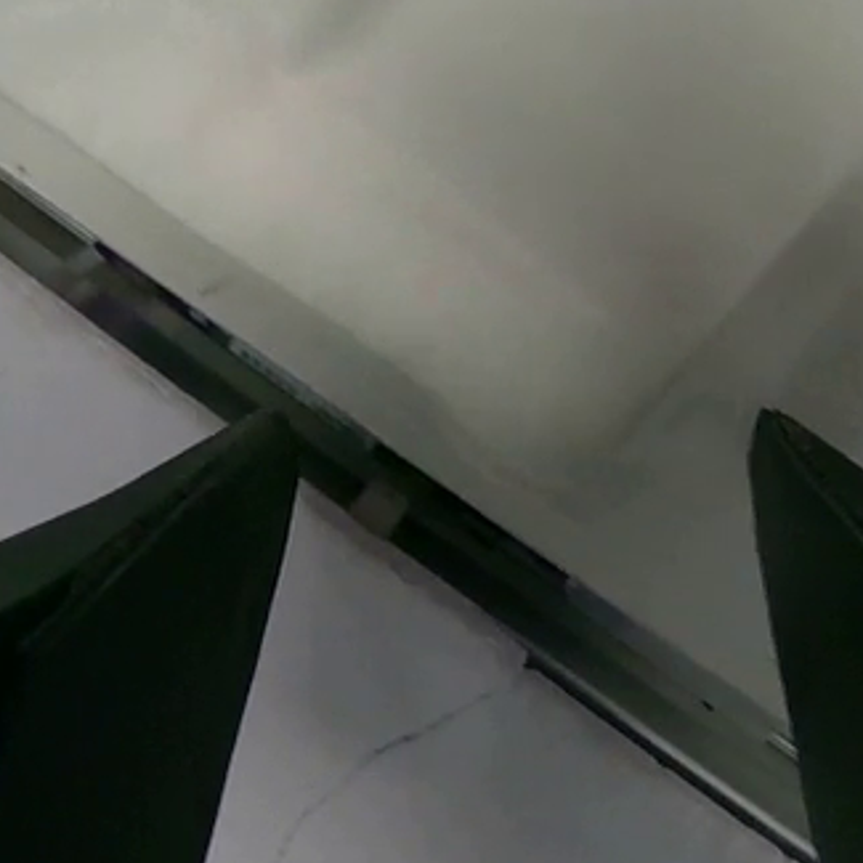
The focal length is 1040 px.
Prompt: How far past the fingertips, in the pointing direction, is the cloth at pixel x=497, y=1?
Response: About 0.028 meters.

Prompt: To get my fingers lined up with the cloth at pixel x=497, y=1, which way and how far do I move sideways?
Response: Roughly 0.002 meters left for the cloth at pixel x=497, y=1.

